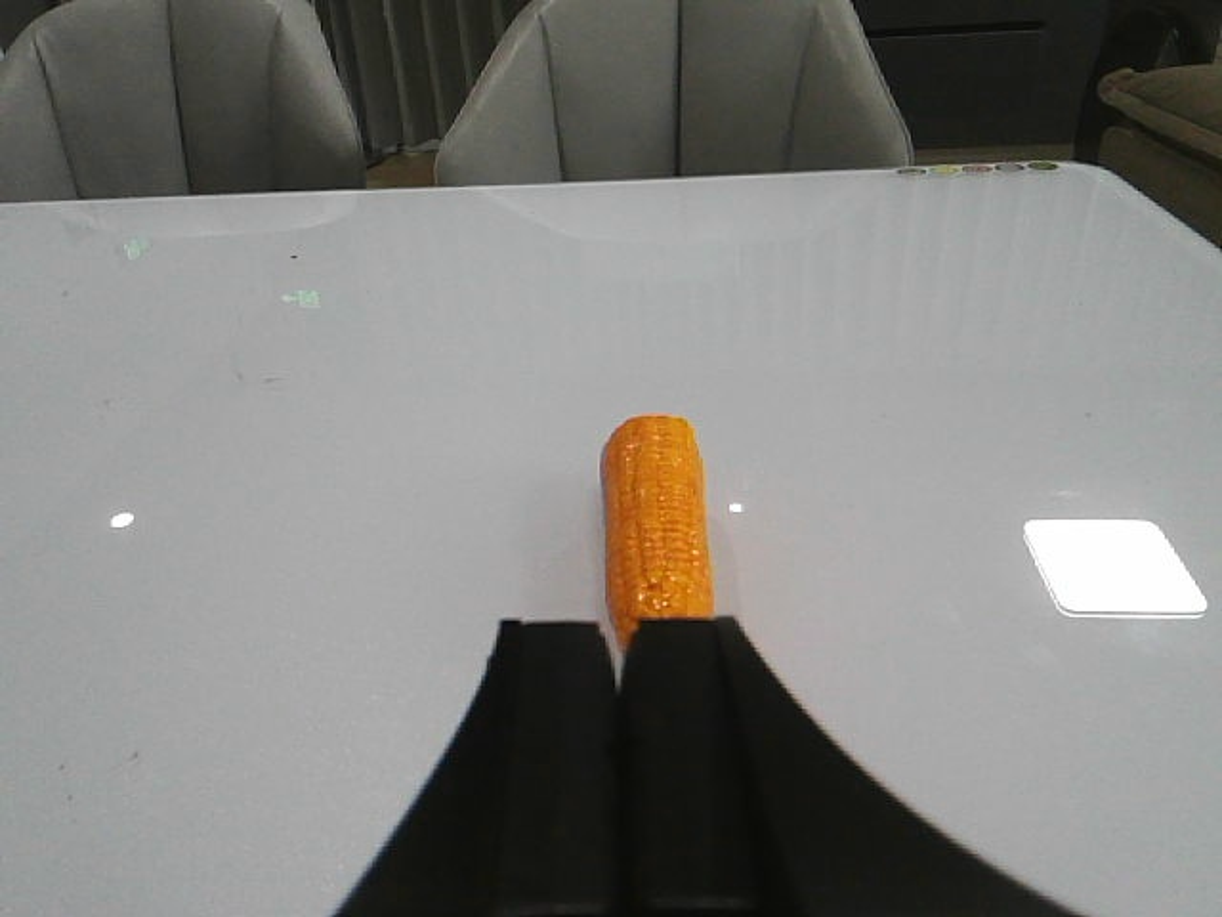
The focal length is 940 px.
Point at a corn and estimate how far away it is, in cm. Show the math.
Pixel: (659, 572)
Edge pixels: (605, 534), (704, 527)
Apparent size = √((704 - 605)² + (534 - 527)²) = 99 px
Actual size ≈ 3.7 cm
Distance from the camera = focal length · actual size / apparent size = 940 · 3.7 / 99 = 35.1 cm
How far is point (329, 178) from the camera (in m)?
1.071
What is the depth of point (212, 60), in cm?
112.9
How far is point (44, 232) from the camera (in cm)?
82.7
